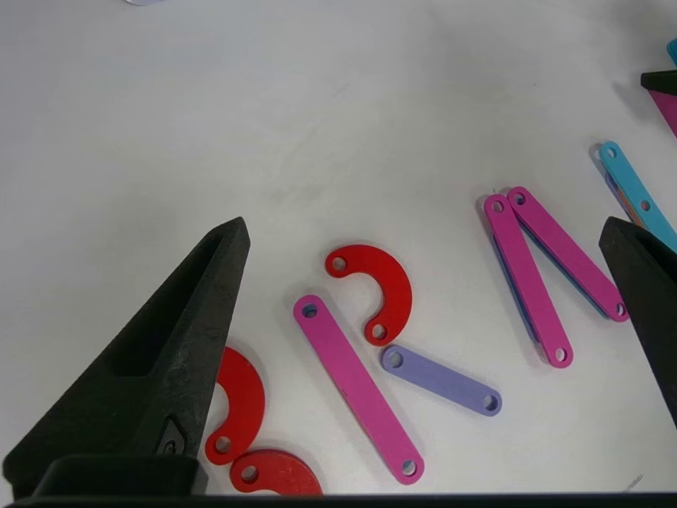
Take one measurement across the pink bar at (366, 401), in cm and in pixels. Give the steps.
Actual size ≈ 12.9 cm
Opposite edges: (301, 298), (416, 480)
Size in pixels = √((416 - 301)² + (480 - 298)²) = 215 px
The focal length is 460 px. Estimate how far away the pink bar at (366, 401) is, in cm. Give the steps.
Depth = focal length · actual size / size in pixels = 460 · 12.9 / 215 = 27.6 cm
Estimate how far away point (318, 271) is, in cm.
29.4
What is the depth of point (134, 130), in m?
0.286
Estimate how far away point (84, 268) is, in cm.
26.1
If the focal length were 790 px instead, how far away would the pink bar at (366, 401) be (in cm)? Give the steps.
Depth = focal length · actual size / size in pixels = 790 · 12.9 / 215 = 47.4 cm
